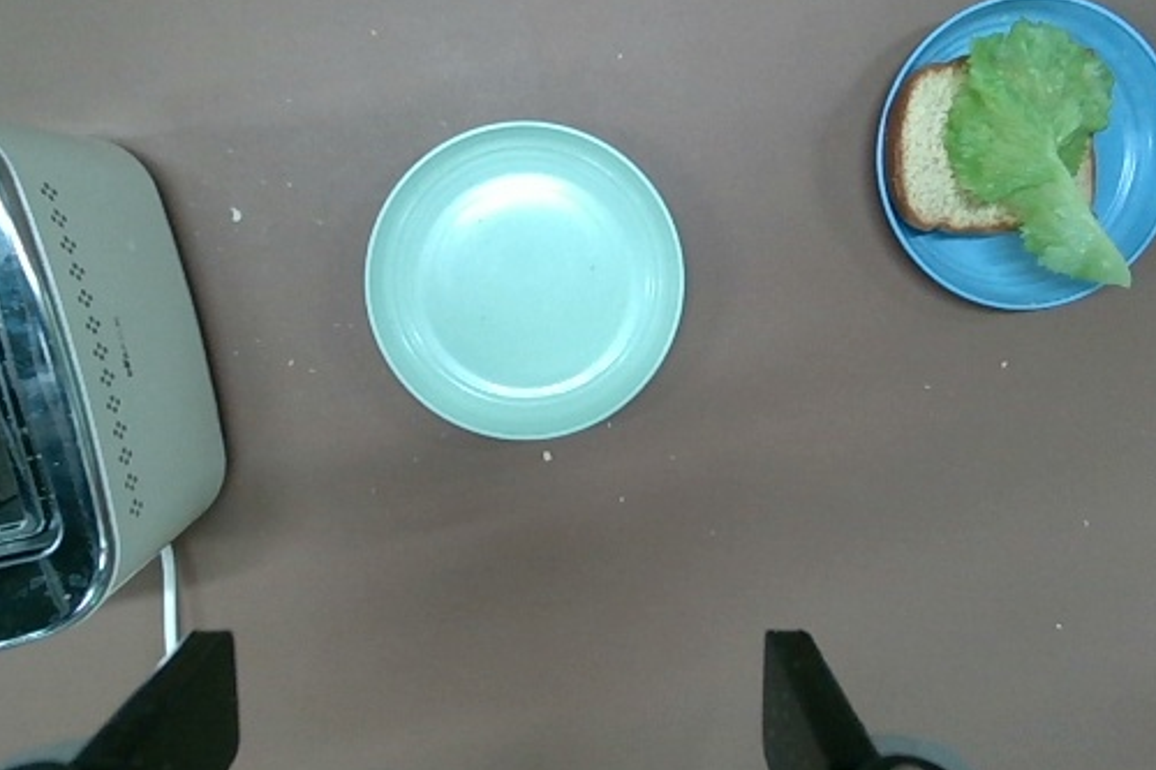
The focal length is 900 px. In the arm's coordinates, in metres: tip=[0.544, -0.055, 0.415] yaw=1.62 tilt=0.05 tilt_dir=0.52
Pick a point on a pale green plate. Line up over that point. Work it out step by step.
Pale green plate: pixel (525, 280)
Where the gripper would land: (531, 323)
Gap right in the picture ≈ -0.003 m
Gap up in the picture ≈ 0.027 m
Picture right, in the arm's axes = (cos(yaw), sin(yaw)) = (cos(1.62), sin(1.62)) = (-0.049, 0.999)
Picture up, in the arm's axes = (-sin(yaw), cos(yaw)) = (-0.999, -0.049)
Move = gap right * picture right + gap up * picture up = -0.003 * (-0.049, 0.999) + 0.027 * (-0.999, -0.049) = (-0.027, -0.004) m
Goal = tip + move = (0.544, -0.055) + (-0.027, -0.004) = (0.517, -0.059) m
Distance to move = sqrt((-0.027)^2 + (-0.004)^2) = 0.027 m
Lined up before the move (within 0.02 m)? 0.027 >= 0.02, so no
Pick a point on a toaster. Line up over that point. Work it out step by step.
Toaster: pixel (123, 371)
Where the gripper would land: (531, 323)
Gap right in the picture ≈ -0.204 m
Gap up in the picture ≈ -0.002 m
Picture right, in the arm's axes = (cos(yaw), sin(yaw)) = (cos(1.62), sin(1.62)) = (-0.049, 0.999)
Picture up, in the arm's axes = (-sin(yaw), cos(yaw)) = (-0.999, -0.049)
Move = gap right * picture right + gap up * picture up = -0.204 * (-0.049, 0.999) + (-0.002) * (-0.999, -0.049) = (0.012, -0.204) m
Goal = tip + move = (0.544, -0.055) + (0.012, -0.204) = (0.556, -0.259) m
Distance to move = sqrt(0.012^2 + (-0.204)^2) = 0.204 m
Lined up before the move (within 0.02 m)? 0.204 >= 0.02, so no
